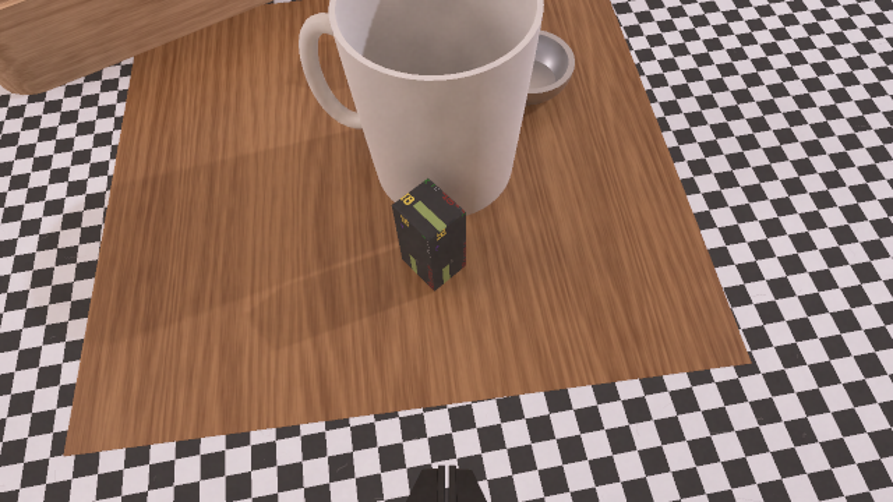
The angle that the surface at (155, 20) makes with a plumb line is 0°.
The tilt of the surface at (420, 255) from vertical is 0°.
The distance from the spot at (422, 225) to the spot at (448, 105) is 59 millimeters.
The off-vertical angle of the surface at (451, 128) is 3°.
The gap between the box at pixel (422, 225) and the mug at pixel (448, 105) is 8 millimeters.
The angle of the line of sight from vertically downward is 29°.
